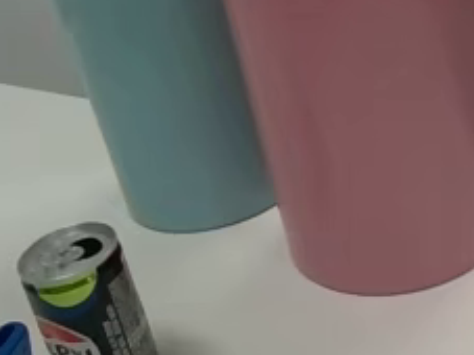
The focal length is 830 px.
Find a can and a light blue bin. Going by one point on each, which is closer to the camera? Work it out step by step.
Can: pixel (97, 333), depth ≈ 41.7 cm
Light blue bin: pixel (151, 59), depth ≈ 55.6 cm
Depths: 41.7 < 55.6
Closer: can
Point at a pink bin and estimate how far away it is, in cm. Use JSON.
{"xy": [370, 101], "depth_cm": 45.1}
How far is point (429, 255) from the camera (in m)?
0.498
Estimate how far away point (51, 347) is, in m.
0.431
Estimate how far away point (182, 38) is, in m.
0.553
